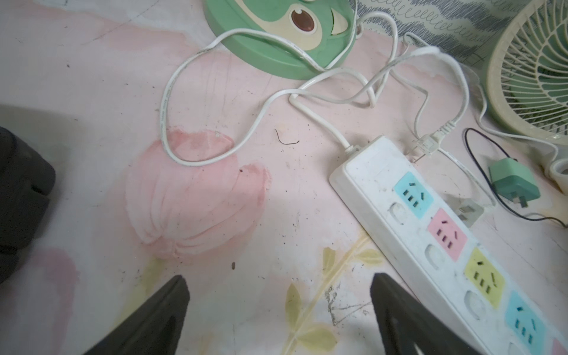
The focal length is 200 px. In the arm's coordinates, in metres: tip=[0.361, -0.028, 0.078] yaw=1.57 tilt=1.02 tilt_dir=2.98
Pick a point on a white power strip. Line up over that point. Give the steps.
White power strip: pixel (368, 172)
Going straight down, the gripper lands at: (261, 290)
Gap right in the image ≈ 0.092 m
Gap up in the image ≈ 0.090 m
Image right, in the arm's axes = (cos(yaw), sin(yaw)) = (cos(1.57), sin(1.57)) = (0.001, 1.000)
Image up, in the arm's axes = (-sin(yaw), cos(yaw)) = (-1.000, 0.001)
Move = gap right × image right + gap up × image up = 0.092 × (0.001, 1.000) + 0.090 × (-1.000, 0.001) = (-0.090, 0.092) m
New position = tip + move = (0.361, -0.028) + (-0.090, 0.092) = (0.271, 0.064) m
Distance to move = √((-0.090)² + 0.092²) = 0.129 m
Lined up before the move (within 0.02 m)? 0.129 ≥ 0.02, so no
